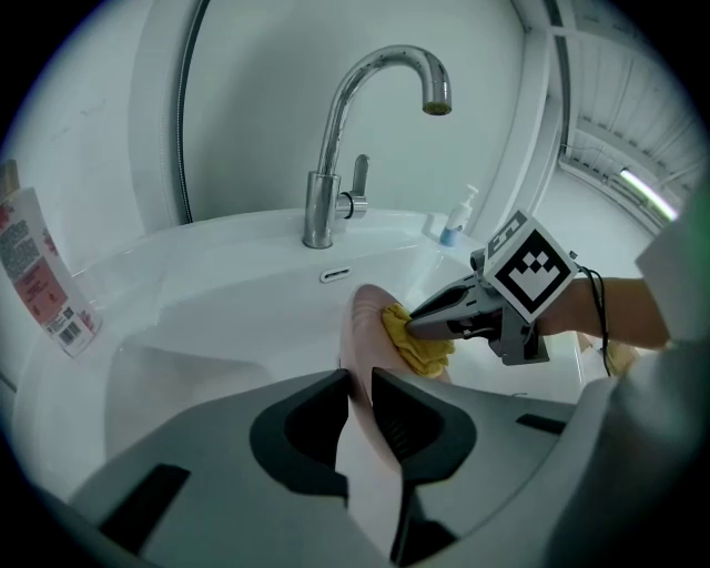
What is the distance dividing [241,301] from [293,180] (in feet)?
1.037

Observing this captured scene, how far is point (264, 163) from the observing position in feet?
0.943

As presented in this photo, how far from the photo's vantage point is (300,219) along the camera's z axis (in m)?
0.257

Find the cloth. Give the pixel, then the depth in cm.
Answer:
[424, 346], 21.8 cm

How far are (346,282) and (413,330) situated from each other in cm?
12.2

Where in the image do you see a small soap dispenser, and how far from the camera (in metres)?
[455,217], 0.384 metres

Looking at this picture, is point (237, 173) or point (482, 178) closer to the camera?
point (237, 173)

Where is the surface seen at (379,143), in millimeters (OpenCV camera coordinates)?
(65, -401, 390)

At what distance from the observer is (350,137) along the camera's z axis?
1.120 ft

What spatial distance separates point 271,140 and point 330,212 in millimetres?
251

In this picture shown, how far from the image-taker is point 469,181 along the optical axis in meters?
0.726

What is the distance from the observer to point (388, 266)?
31.2cm

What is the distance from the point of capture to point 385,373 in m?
0.098

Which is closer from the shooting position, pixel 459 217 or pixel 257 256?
pixel 257 256

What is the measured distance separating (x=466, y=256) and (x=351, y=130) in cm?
44.0

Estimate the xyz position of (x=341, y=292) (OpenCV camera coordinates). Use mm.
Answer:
(-25, 11, 265)

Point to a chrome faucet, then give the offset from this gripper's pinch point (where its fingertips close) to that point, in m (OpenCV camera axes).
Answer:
(330, 165), offset (-0.042, -0.205, 0.075)

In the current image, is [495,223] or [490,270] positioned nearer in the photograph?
[490,270]

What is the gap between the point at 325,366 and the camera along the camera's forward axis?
9.69 inches

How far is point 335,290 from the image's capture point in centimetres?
25.5
